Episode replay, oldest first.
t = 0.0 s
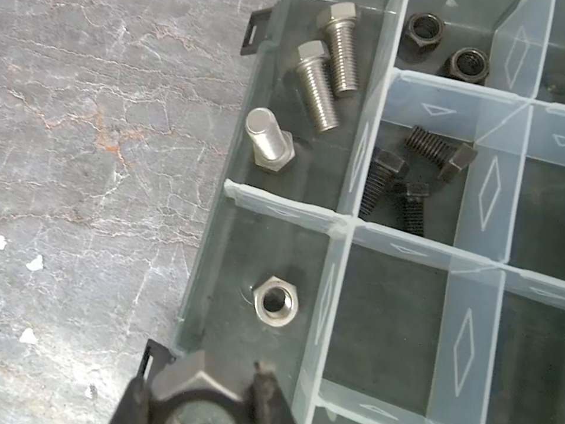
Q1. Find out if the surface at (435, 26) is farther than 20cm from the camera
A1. Yes

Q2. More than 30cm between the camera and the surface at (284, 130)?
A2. No

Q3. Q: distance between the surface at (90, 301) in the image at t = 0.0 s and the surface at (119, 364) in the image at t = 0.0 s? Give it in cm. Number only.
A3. 3.9

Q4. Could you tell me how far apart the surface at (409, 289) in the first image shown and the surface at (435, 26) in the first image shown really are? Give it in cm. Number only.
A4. 14.6

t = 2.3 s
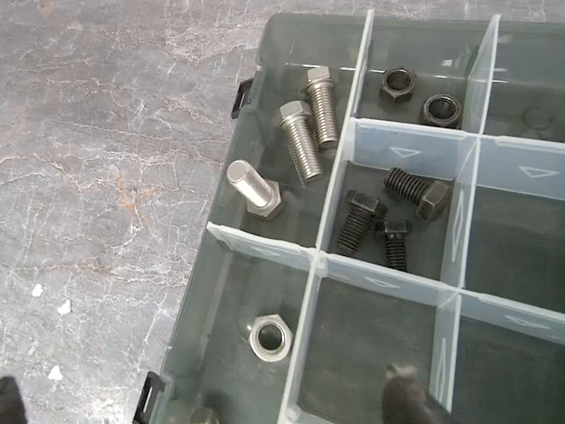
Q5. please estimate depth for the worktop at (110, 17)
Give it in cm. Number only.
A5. 35.6

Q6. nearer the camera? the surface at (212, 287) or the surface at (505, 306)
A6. surface at (505, 306)

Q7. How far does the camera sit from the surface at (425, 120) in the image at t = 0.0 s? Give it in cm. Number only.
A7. 24.3

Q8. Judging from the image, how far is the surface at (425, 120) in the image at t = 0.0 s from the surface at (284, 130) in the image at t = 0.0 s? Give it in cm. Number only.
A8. 7.7

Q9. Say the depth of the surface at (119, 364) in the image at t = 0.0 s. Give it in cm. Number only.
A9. 22.6

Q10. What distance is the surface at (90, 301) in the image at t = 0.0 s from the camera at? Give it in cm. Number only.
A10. 23.0

